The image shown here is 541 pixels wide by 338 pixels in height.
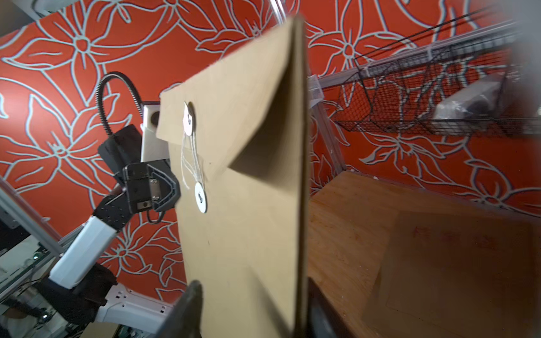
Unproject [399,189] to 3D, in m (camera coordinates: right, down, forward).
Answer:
(0.430, 0.064, 0.769)

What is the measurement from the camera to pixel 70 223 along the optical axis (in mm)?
623

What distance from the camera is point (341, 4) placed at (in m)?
0.610

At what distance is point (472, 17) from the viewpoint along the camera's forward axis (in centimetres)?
43.4

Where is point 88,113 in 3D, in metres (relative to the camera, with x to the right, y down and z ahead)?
(-0.550, -0.156, 0.595)

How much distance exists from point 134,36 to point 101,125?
0.902 ft

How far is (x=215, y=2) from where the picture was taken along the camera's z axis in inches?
27.52

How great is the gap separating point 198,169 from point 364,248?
2.045 feet

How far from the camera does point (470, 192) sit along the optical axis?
0.631m

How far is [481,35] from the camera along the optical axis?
0.415m

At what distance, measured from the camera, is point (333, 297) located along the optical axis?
0.564 metres

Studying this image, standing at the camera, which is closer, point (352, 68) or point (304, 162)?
point (304, 162)

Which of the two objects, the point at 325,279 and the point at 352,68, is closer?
the point at 325,279

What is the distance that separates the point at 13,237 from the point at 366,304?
107.8cm

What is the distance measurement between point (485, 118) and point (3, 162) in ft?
3.634

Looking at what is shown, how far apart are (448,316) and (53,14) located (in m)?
1.136

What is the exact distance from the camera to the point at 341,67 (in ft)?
2.401

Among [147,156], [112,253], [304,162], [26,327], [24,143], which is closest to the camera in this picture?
[304,162]

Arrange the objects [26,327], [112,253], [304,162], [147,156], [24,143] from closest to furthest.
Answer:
1. [304,162]
2. [147,156]
3. [24,143]
4. [112,253]
5. [26,327]

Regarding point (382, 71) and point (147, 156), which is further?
point (382, 71)

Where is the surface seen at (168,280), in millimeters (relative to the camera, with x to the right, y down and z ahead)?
(-397, 401, 790)

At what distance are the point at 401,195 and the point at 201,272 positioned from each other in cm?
73.5

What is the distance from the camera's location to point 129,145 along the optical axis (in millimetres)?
330
